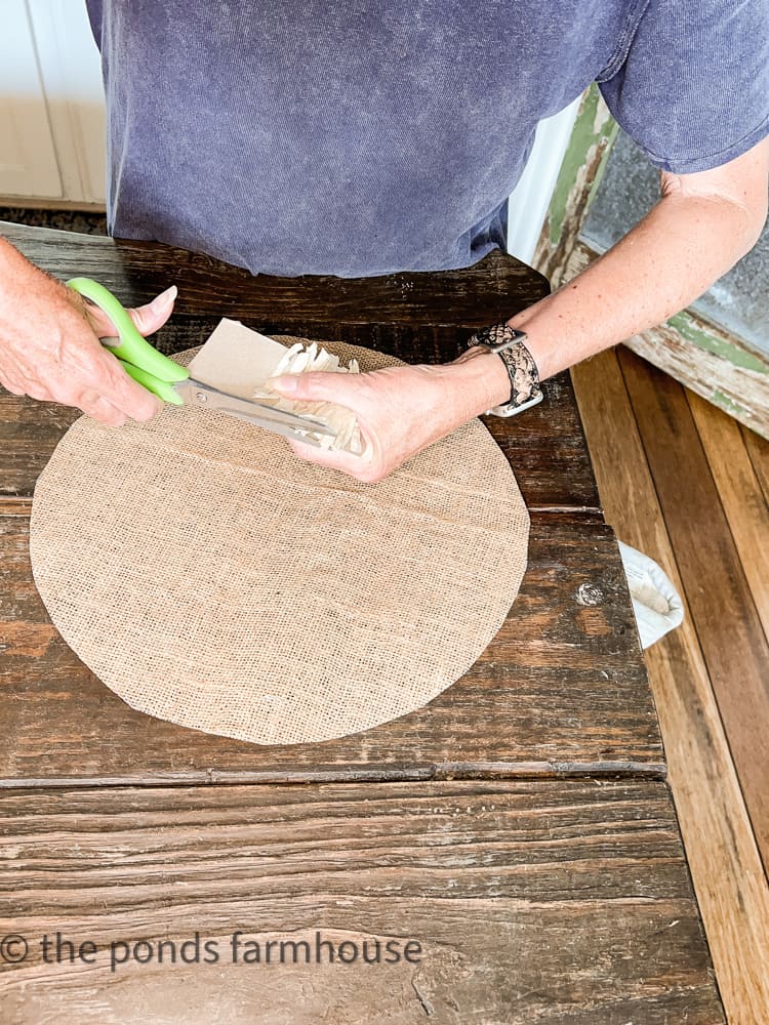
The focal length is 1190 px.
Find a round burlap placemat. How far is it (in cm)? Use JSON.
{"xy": [272, 569], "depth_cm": 80.9}
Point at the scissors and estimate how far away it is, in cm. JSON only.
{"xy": [179, 376], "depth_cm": 83.0}
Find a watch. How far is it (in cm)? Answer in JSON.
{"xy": [514, 367], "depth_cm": 87.6}
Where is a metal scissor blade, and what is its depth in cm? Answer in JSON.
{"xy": [253, 412], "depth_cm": 84.0}
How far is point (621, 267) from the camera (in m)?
0.879
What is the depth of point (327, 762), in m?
0.743
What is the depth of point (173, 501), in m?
0.834
